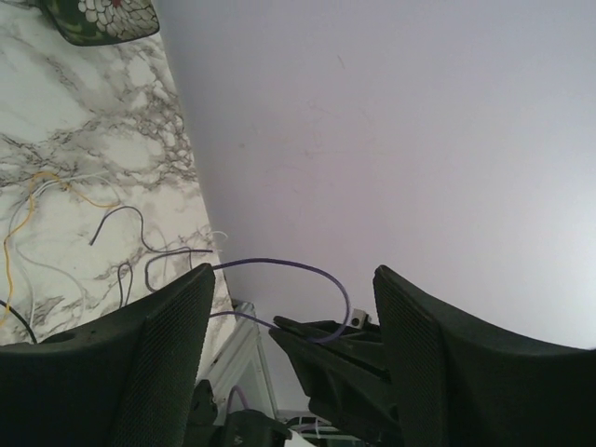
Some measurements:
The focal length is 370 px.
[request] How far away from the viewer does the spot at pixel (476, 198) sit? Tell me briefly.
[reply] Around 59.6 cm.
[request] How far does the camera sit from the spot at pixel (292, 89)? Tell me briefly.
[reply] About 61.5 cm.
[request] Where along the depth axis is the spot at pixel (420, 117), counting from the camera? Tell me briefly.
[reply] About 57.8 cm from the camera.
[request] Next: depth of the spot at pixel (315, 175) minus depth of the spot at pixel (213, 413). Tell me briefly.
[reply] 14.6 cm farther.
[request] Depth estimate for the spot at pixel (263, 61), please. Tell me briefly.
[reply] About 61.3 cm from the camera.
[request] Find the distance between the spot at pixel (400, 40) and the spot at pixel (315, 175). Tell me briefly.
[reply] About 25.1 cm apart.
